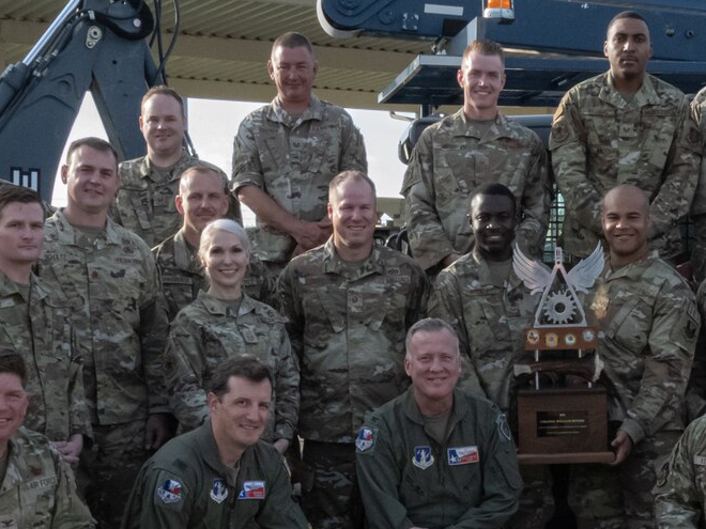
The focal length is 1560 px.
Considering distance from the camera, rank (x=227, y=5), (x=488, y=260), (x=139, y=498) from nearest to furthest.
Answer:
(x=139, y=498) → (x=488, y=260) → (x=227, y=5)

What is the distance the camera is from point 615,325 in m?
6.28

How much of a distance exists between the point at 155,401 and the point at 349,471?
2.69 ft

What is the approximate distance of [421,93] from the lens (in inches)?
381

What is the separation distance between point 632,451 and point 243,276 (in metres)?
1.69

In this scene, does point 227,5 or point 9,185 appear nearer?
point 9,185

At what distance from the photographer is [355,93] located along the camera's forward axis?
79.7 feet

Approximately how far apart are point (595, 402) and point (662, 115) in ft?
5.18

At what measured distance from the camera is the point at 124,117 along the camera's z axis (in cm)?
936

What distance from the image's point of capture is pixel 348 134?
731 centimetres

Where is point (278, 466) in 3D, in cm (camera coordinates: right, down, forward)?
(-26, 72, 561)

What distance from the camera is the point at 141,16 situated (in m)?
9.38

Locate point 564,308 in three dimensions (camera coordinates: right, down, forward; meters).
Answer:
(0.81, 0.17, 5.99)

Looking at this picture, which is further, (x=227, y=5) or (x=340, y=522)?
(x=227, y=5)

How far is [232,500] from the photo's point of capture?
5.47 m

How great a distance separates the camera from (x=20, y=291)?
5.87 m

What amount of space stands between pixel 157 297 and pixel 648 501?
2.10 metres

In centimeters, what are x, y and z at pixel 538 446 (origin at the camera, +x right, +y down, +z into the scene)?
(71, 70, 595)

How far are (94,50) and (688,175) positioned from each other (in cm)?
386

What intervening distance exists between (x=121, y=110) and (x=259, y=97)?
16253 millimetres

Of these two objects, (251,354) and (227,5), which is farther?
(227,5)

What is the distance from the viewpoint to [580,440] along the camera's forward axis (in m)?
5.93

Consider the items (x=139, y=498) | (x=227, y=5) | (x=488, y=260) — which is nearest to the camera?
(x=139, y=498)
